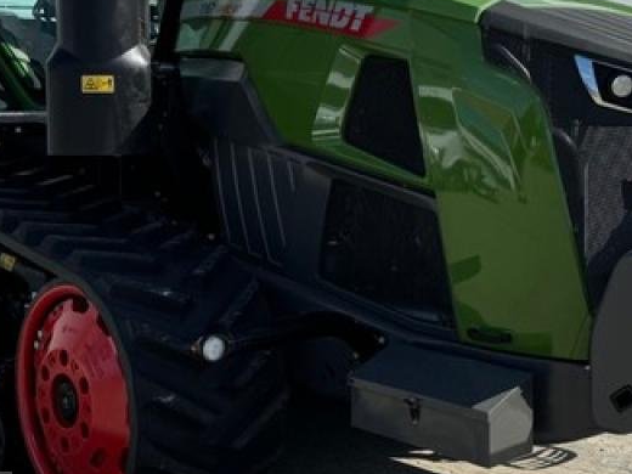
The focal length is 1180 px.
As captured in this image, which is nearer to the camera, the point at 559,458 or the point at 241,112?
the point at 241,112

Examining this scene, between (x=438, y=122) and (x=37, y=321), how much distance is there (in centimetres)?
159

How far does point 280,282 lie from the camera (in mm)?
3851

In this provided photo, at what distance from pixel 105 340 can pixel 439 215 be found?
1.15 m

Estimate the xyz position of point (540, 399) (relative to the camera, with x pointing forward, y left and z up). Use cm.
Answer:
(328, -62, -45)

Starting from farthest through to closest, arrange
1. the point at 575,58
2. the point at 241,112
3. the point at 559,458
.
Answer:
the point at 559,458, the point at 241,112, the point at 575,58

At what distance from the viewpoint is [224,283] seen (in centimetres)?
374

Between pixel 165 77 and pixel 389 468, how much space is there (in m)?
1.83

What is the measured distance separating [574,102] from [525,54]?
0.19 metres

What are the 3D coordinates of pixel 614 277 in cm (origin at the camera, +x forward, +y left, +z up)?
(308, -78, -11)

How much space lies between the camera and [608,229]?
3216 millimetres

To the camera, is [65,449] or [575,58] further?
[65,449]

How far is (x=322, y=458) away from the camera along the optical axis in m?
4.82

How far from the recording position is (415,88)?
3412 millimetres

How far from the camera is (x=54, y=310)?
13.1ft

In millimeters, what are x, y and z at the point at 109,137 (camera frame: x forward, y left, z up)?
(3626, 631, 306)

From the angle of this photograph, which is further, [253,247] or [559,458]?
[559,458]

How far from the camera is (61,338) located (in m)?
3.93

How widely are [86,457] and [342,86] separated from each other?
4.85 ft

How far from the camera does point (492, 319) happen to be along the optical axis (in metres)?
3.36

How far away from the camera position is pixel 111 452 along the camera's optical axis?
3830 millimetres

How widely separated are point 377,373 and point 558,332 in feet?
1.78

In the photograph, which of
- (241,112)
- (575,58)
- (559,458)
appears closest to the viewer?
(575,58)
